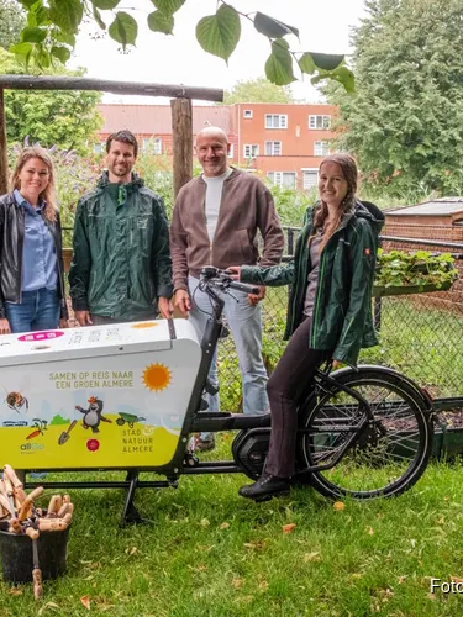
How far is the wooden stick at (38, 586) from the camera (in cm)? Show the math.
Edges: (36, 568), (39, 599)
Physical size ≈ 12.6 cm
Apparent size = sqrt((39 - 36)^2 + (599 - 568)^2) = 31 px
Focal length ≈ 770 px
Distance from the camera = focal length * physical size / apparent size = 770 * 12.6 / 31 = 313.0 cm
